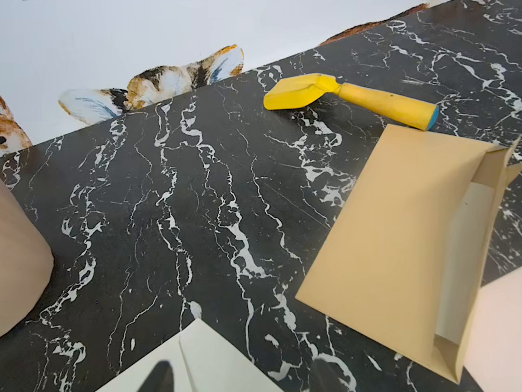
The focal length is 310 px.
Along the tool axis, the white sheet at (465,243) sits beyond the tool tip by 5.3in.
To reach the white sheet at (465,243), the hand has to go right.
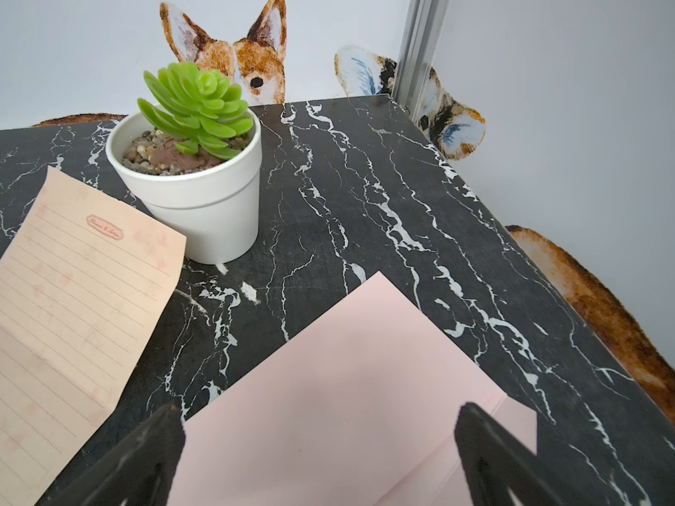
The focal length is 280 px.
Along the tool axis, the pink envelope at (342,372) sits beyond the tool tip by 2.6in.
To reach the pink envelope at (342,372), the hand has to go right.
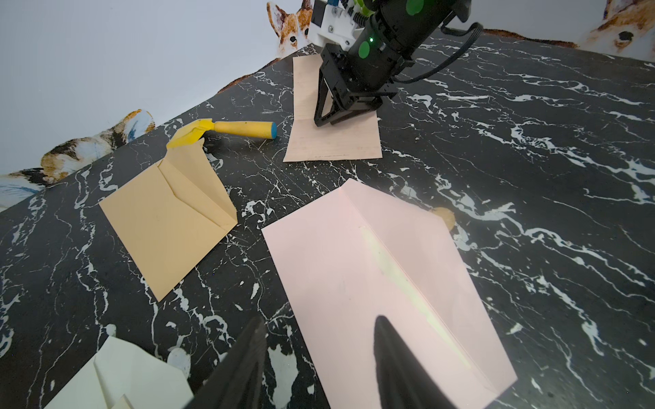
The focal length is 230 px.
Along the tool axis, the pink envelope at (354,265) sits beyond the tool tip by 4.5in.
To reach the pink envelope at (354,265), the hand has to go right.
